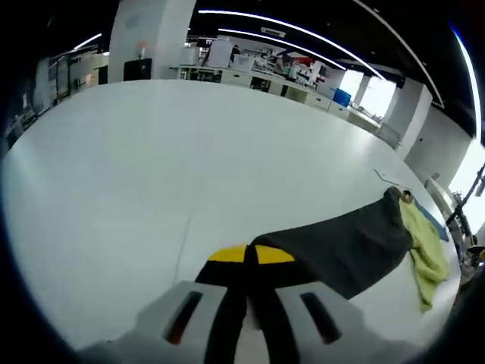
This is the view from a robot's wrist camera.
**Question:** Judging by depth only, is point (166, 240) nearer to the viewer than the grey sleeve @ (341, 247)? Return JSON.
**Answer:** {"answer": true}

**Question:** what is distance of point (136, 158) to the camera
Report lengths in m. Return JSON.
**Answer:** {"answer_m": 0.192}

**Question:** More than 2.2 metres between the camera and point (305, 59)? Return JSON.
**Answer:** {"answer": true}

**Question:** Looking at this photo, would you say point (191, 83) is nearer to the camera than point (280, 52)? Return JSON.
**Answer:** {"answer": true}

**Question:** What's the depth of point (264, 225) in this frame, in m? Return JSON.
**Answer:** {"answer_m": 0.164}

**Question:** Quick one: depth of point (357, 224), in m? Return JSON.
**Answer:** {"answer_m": 0.179}

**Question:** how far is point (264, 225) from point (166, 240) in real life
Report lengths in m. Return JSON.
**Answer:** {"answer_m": 0.101}

